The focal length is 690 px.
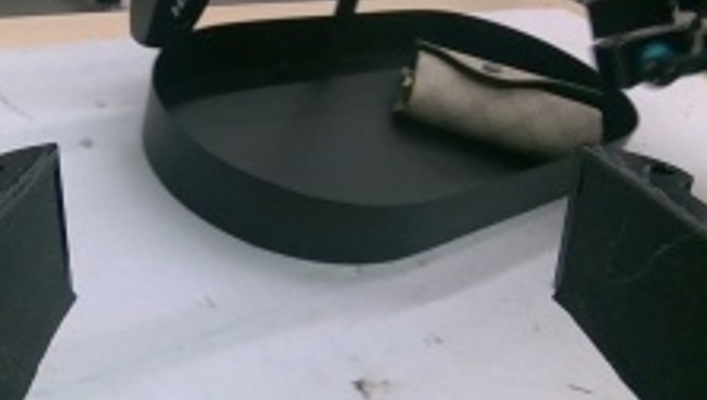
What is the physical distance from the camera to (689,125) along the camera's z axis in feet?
1.674

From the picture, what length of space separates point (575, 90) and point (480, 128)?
57 mm

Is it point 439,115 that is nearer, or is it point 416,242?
point 416,242

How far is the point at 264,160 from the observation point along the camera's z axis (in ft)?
1.028

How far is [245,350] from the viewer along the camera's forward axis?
8.71 inches

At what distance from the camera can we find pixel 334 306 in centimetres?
25.2

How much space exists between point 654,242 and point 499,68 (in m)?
0.305

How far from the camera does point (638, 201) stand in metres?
0.095

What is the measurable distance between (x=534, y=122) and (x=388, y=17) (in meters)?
0.119

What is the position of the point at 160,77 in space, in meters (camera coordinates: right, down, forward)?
(-0.090, -0.057, 0.310)

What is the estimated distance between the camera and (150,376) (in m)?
0.201

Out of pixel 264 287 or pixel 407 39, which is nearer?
pixel 264 287

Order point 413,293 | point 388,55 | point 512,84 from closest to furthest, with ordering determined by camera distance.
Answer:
point 413,293
point 512,84
point 388,55

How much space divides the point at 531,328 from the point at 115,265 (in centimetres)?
15.8

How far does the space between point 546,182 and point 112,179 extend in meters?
0.199

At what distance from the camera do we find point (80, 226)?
243 mm

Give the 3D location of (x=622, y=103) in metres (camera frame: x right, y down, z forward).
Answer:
(0.154, -0.056, 0.422)

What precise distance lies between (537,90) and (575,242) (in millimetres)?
286

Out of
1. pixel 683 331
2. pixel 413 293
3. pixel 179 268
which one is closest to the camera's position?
pixel 683 331

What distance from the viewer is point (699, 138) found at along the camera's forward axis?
0.496m

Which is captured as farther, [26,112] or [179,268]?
[26,112]

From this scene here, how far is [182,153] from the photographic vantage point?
0.260 meters

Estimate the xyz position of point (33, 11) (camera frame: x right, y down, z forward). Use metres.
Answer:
(-0.858, -0.507, 1.732)
